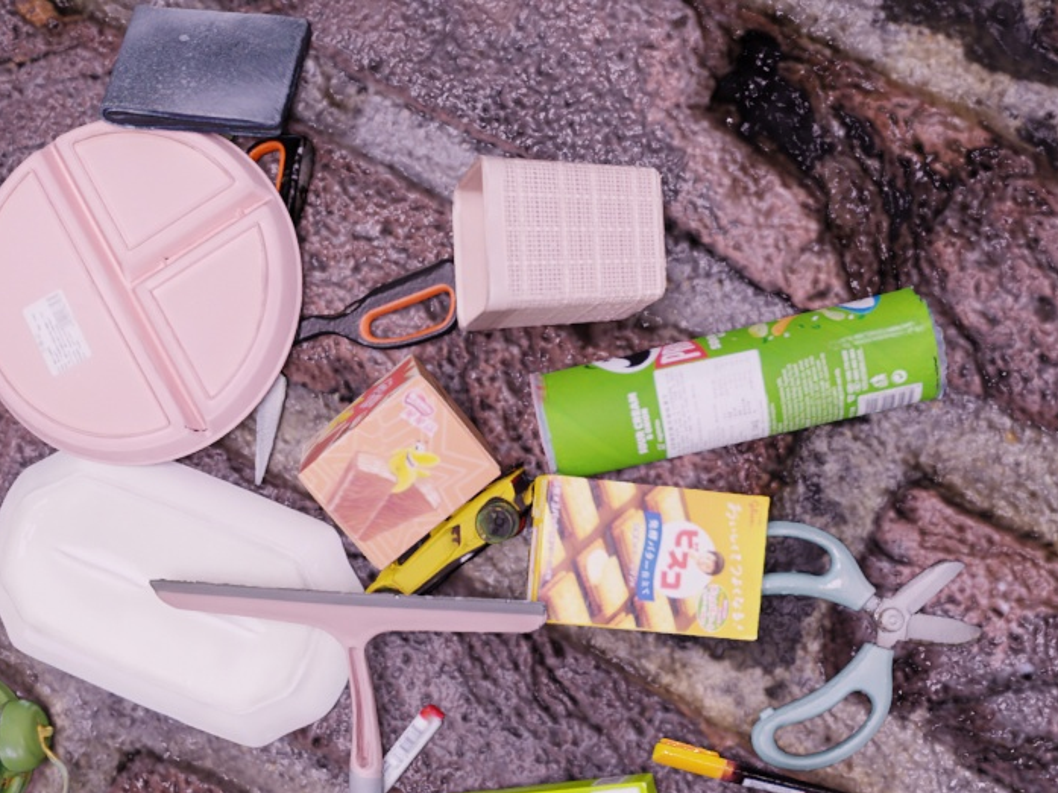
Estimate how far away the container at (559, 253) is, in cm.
83.4
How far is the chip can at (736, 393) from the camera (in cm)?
83.8
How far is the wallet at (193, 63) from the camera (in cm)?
88.9
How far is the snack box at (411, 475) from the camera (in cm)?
84.8
